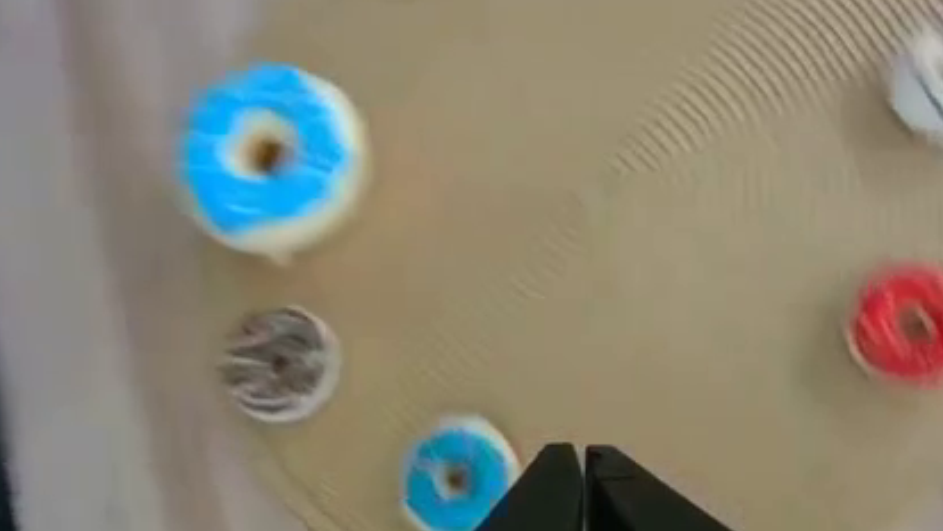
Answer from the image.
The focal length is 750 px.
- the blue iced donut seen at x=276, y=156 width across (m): 0.078
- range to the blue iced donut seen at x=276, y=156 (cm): 32.1
